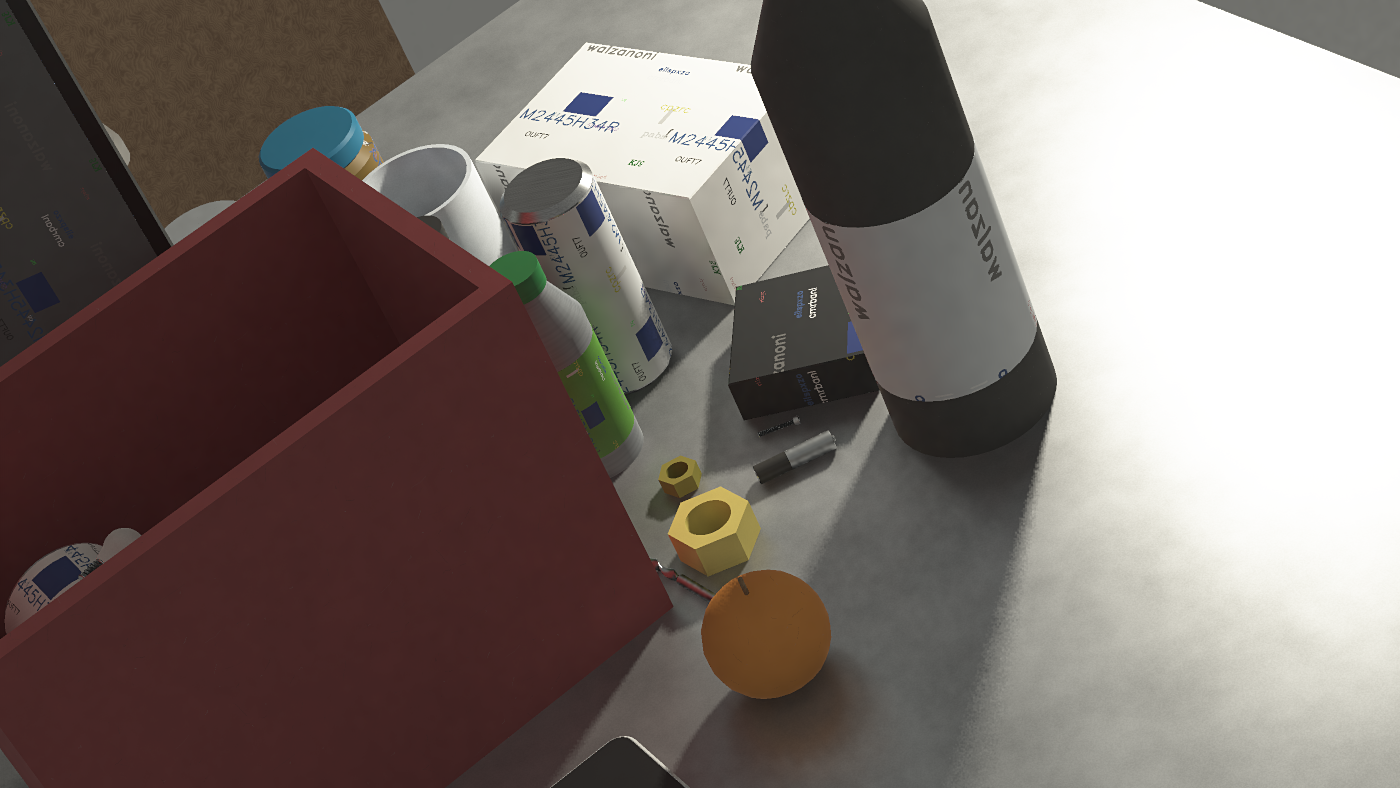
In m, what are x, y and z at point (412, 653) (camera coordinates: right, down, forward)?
(-0.137, 0.123, 1.372)

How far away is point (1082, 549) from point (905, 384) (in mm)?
126

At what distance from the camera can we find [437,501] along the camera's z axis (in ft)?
4.415

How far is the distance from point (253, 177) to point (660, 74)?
1.891m

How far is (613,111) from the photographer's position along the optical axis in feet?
5.464

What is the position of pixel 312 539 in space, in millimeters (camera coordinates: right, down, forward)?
(-176, 66, 1313)

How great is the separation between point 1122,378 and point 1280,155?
0.590 feet

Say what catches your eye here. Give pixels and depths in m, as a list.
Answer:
- box [794,345]: 1.535 m

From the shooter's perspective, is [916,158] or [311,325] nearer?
[916,158]

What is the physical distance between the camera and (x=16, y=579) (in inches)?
57.26

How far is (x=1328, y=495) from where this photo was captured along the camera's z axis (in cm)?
135.8

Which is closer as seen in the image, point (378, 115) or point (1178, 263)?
point (1178, 263)

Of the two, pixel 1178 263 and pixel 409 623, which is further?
pixel 1178 263

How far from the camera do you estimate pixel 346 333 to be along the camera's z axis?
4.958 feet

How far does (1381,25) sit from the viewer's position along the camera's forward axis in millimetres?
3133

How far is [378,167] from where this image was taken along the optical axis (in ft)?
5.441

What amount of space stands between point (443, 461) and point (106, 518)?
0.228 metres

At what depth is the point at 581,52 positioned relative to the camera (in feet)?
5.662
